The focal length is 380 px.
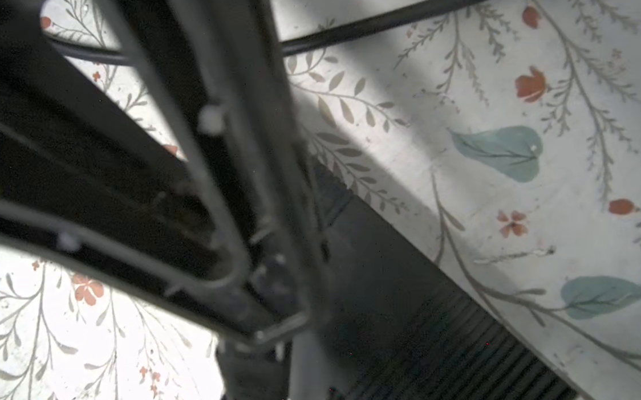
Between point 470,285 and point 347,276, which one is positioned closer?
point 347,276

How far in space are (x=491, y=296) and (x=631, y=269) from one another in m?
0.049

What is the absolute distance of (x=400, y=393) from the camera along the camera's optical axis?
0.427ft

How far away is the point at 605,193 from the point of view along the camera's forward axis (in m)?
0.153

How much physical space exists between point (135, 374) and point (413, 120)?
0.154 meters

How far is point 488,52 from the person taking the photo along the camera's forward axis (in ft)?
0.507

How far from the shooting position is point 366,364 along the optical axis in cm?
13.1

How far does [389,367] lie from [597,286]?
8.5cm

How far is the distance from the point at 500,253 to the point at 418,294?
0.149 feet

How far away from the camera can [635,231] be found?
0.153m

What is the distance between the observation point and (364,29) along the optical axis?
0.501ft

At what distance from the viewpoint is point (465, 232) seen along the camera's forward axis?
0.155 m

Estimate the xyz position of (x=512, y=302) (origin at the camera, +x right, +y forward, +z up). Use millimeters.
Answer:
(72, 155, -36)

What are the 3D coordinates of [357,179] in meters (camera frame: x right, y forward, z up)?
(0.014, 0.157, 0.008)

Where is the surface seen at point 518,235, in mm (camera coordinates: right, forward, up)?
(74, 154, -12)

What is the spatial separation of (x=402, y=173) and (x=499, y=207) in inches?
1.50

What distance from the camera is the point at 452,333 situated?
12.9 centimetres

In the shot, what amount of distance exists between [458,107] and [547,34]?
4.1 cm

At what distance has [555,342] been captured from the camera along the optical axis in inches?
6.06

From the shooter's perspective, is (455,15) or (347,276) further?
(455,15)

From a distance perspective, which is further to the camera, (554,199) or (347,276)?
(554,199)
